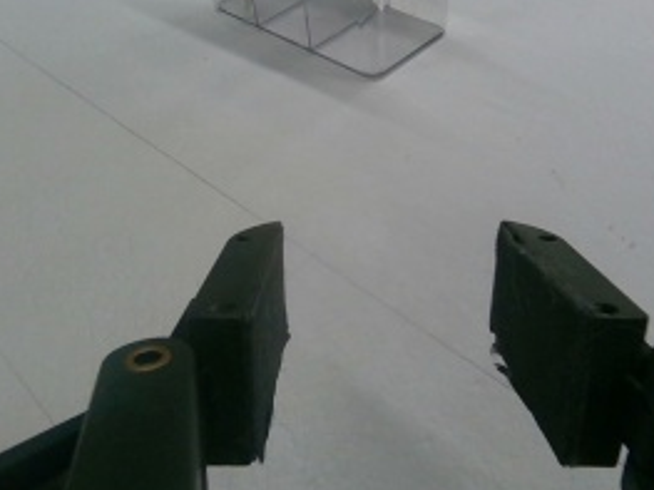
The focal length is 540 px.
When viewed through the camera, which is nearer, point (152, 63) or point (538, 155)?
point (538, 155)

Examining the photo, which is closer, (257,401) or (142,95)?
(257,401)

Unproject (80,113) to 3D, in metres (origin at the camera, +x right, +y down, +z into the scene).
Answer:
(-0.117, -0.063, 0.258)

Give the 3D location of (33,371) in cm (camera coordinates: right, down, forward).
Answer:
(-9.2, 4.0, 17.2)

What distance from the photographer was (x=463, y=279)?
0.178m

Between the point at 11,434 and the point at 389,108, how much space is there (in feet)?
0.605

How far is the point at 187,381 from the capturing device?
6.5cm

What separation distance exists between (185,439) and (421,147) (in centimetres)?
18.3

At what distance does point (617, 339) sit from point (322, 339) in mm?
108

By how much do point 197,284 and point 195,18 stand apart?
0.190m

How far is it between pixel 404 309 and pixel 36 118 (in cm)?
20.2

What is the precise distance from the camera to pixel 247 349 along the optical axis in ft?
0.245

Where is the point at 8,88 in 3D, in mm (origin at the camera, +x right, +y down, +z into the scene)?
(-163, -81, 279)

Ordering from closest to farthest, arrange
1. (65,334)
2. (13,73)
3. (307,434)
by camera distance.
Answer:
(307,434), (65,334), (13,73)

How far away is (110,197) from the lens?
0.717ft

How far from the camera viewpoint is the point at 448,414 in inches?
5.91

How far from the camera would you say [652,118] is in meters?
0.220

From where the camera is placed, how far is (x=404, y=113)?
236 millimetres

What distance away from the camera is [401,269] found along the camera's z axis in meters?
0.183

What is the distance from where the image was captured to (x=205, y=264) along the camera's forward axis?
192 mm

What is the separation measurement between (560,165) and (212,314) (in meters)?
0.176

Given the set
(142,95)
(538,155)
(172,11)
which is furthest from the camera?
(172,11)

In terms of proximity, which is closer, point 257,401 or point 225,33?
point 257,401
